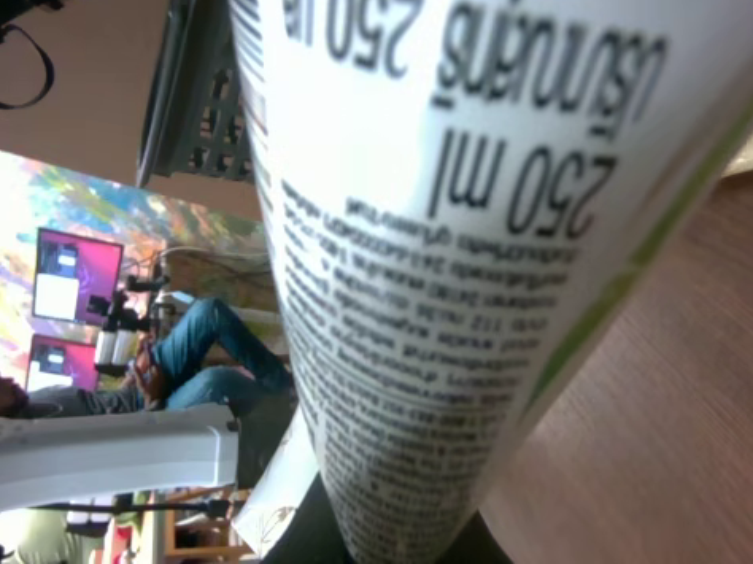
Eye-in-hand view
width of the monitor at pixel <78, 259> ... 0.35m.
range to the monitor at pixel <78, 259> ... 2.39m.
